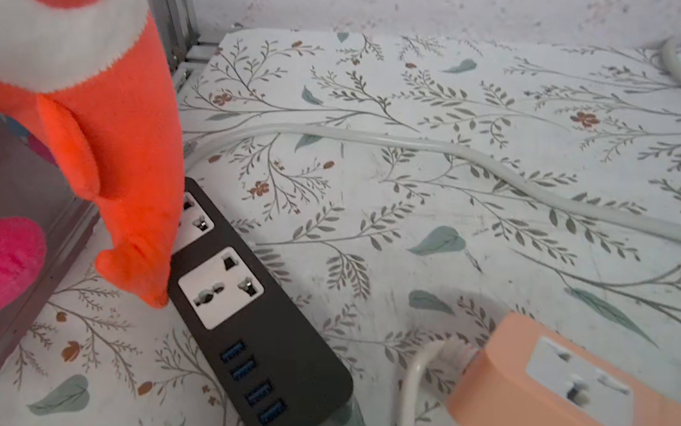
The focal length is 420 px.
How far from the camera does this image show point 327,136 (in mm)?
308

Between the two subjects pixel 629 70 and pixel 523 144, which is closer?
pixel 523 144

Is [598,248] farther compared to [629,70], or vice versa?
[629,70]

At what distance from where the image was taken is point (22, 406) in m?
0.184

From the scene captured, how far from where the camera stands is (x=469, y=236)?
9.98 inches

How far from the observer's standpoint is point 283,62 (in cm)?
37.0

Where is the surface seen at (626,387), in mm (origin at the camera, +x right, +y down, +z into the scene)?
(101, 61, 175)

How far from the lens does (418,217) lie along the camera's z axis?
0.262 metres

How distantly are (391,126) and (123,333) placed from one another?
22.1 cm

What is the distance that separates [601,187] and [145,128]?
25.1cm

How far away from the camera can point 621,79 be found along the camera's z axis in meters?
0.335

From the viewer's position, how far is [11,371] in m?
0.195

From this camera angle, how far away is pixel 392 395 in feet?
0.647

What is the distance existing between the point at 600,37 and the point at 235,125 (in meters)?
0.277

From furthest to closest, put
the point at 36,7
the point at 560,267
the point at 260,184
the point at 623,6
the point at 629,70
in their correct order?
the point at 623,6
the point at 629,70
the point at 260,184
the point at 560,267
the point at 36,7

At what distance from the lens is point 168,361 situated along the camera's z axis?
20.2 centimetres

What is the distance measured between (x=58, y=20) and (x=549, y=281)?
0.241 meters

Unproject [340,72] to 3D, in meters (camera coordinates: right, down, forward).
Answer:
(-0.004, -0.106, 0.357)

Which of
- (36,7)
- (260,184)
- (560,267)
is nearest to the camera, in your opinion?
(36,7)

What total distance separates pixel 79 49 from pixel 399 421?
0.189 metres

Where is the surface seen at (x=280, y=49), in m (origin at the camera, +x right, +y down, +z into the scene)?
(-0.058, -0.136, 0.383)

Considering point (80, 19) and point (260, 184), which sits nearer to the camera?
point (80, 19)

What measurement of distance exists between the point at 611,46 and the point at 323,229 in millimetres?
254
